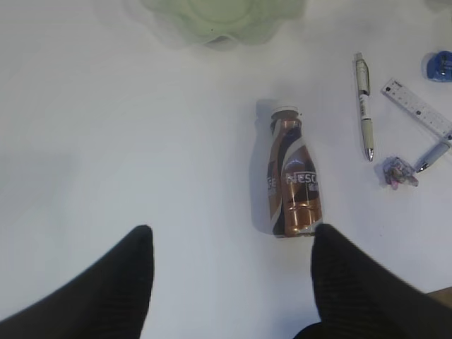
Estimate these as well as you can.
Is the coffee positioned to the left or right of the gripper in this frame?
Right
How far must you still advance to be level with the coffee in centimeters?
Approximately 24.9cm
